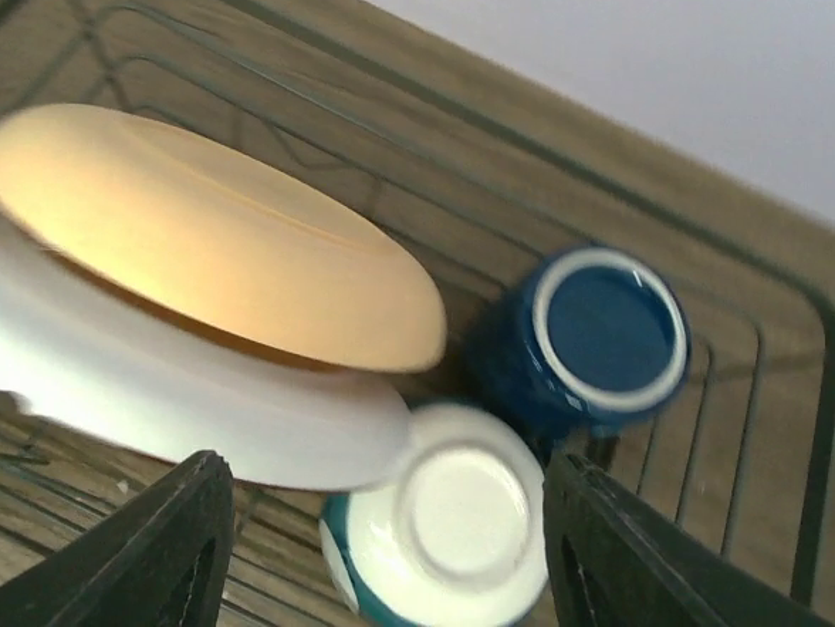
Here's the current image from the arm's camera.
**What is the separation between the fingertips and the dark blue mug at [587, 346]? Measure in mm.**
166 mm

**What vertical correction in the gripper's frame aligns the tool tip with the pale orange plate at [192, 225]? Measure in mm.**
21 mm up

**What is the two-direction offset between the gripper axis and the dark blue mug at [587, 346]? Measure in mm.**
85 mm right, 52 mm down

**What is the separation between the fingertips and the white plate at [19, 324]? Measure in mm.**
93 mm

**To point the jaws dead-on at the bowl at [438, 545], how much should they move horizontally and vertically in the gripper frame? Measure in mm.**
20 mm right, 116 mm down

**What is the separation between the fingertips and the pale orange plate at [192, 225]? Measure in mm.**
96 mm

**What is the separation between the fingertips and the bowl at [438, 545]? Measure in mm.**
145 mm

